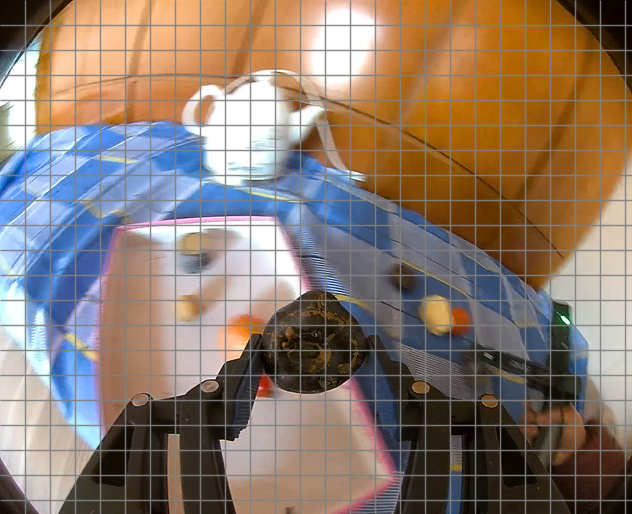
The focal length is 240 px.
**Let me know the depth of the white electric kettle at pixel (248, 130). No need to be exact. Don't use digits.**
twelve inches

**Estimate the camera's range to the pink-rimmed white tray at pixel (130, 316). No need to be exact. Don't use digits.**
seven inches

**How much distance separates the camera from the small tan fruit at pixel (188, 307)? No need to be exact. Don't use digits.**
seven inches

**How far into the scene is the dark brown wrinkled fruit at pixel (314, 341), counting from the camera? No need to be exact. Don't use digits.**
four inches

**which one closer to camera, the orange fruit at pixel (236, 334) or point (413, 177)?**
the orange fruit at pixel (236, 334)

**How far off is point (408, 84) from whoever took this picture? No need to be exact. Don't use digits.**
fourteen inches

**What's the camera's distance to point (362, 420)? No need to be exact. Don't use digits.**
six inches

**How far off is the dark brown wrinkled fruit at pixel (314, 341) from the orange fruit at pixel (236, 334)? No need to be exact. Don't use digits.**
four inches

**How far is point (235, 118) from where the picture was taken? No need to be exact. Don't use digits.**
twelve inches

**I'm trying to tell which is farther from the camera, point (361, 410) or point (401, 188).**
point (401, 188)

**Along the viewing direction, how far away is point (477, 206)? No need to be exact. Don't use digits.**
twenty inches

